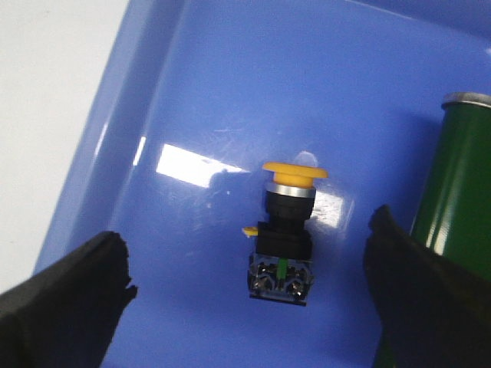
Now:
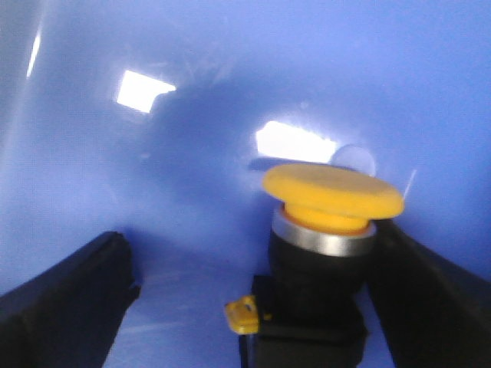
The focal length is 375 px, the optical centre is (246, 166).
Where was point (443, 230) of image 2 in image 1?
[360, 198]
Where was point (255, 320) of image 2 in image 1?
[256, 232]
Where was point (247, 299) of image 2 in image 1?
[254, 226]
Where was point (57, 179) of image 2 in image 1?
[159, 173]
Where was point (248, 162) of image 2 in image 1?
[254, 163]
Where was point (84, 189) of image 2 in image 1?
[172, 179]
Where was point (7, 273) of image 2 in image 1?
[132, 223]
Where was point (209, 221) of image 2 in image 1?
[234, 194]
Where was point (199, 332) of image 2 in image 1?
[230, 256]
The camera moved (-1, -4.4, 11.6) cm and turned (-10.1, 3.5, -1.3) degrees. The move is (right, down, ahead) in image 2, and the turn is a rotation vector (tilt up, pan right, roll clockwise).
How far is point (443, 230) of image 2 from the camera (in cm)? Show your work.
Match in image 1: (360, 198)
Lens distortion: small
With the camera's turn undone = (360, 198) rotated by (10.1, -3.5, 1.3) degrees = (335, 134)
Shift in x = 335 - 443 = -108 px
Pixels from centre = 335 - 246 = 89 px
Depth = (focal length * move right - pixels from centre * move ahead) / shift = (375 * (-1) - 89 * 11.6) / (-108) = (-375 - 1032.4) / (-108) = -1407.4 / (-108) = 13.0 cm
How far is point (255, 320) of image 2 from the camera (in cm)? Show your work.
Match in image 1: (256, 232)
Lens distortion: small
With the camera's turn undone = (256, 232) rotated by (10.1, -3.5, 1.3) degrees = (232, 165)
Shift in y = 165 - 320 = -155 px
Pixels from centre = 165 - 166 = -1 px
Depth = (focal length * move down - pixels from centre * move ahead) / shift = (375 * (-4.4) - (-1) * 11.6) / (-155) = (-1650 - (-11.6)) / (-155) = -1638.4 / (-155) = 10.6 cm
